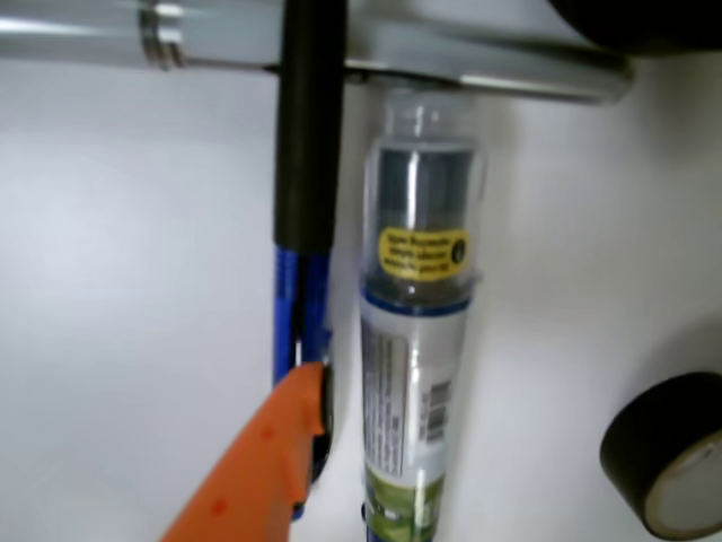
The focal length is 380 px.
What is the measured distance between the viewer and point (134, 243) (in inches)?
2.98

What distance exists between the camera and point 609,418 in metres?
0.109

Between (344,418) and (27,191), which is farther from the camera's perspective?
(344,418)

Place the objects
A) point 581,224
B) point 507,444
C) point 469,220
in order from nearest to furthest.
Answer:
point 469,220 → point 581,224 → point 507,444

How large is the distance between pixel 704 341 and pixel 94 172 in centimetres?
14.7

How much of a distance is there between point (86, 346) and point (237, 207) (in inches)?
1.82

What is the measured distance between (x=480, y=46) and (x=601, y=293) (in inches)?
2.48

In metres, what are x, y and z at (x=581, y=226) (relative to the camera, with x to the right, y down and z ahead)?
(0.046, -0.011, 0.085)

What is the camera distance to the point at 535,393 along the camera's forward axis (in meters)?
0.103

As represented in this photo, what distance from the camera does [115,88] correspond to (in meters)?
0.065

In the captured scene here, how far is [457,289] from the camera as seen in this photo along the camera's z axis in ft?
0.215

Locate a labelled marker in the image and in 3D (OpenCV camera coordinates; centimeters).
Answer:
[415, 339], at (0.7, 1.1, 6.6)

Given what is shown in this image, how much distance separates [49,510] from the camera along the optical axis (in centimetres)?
10.0

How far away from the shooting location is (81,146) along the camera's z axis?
68mm

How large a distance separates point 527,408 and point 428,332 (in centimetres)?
5.6

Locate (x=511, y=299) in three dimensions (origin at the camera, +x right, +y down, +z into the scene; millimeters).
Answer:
(32, 5, 90)

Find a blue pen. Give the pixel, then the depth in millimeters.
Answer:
(302,282), 71 millimeters

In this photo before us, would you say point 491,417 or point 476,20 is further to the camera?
point 491,417

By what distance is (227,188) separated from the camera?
2.88 inches
